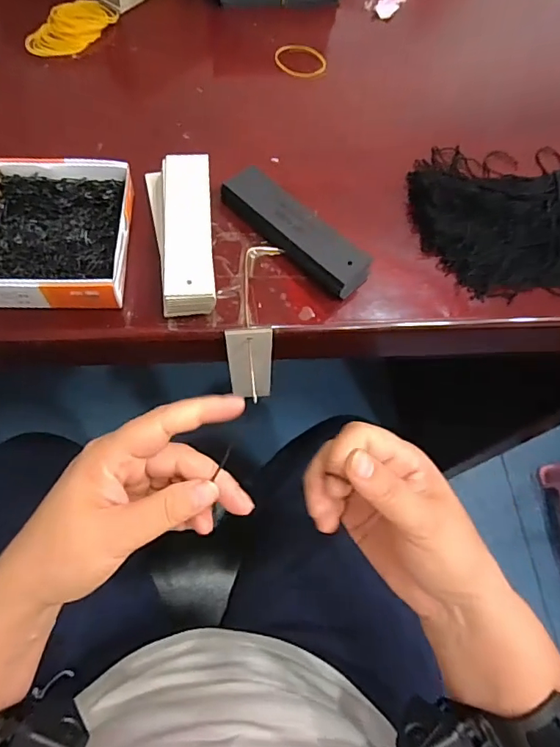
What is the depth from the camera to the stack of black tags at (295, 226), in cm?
37.0
